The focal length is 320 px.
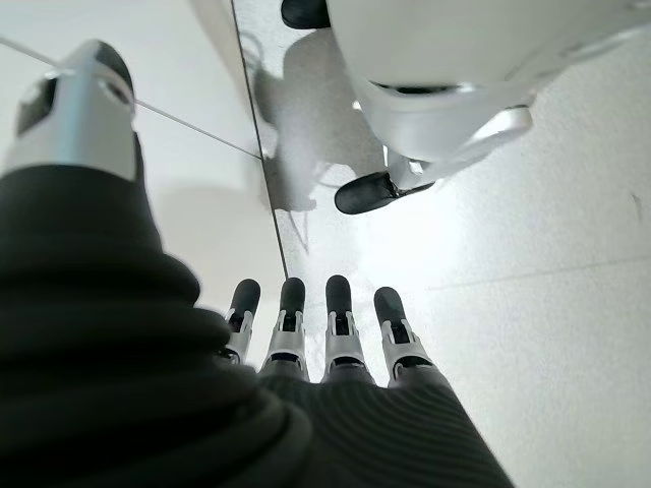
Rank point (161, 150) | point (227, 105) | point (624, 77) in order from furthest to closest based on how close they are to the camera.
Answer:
point (624, 77) > point (227, 105) > point (161, 150)

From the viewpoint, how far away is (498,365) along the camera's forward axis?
1.944 ft

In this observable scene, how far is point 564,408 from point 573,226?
0.326m

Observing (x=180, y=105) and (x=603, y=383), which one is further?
(x=603, y=383)

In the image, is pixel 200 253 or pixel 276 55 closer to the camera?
pixel 200 253

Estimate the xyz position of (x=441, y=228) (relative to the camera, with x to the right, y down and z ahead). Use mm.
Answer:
(249, 7, 583)

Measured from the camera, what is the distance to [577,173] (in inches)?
21.62

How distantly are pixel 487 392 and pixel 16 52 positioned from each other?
2.482 ft

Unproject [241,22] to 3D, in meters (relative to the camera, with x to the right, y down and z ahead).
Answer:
(-0.113, -0.364, 0.589)

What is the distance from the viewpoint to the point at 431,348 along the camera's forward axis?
60.4 cm

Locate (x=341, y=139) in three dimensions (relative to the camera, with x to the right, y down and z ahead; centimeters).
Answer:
(6.9, -15.7, 59.1)

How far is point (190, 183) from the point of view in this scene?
29.6 cm

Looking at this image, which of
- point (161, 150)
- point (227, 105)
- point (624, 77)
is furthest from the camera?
point (624, 77)

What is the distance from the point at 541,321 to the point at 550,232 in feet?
0.520

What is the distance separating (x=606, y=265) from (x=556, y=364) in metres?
0.190

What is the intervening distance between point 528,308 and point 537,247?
10.9cm

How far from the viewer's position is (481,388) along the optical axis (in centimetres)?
60.0

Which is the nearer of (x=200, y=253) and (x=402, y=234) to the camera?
(x=200, y=253)

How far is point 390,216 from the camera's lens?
1.942 ft

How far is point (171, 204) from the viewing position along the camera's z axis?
0.261 meters

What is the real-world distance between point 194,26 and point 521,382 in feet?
2.476

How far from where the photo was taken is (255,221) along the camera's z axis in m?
0.453

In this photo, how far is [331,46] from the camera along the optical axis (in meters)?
0.580
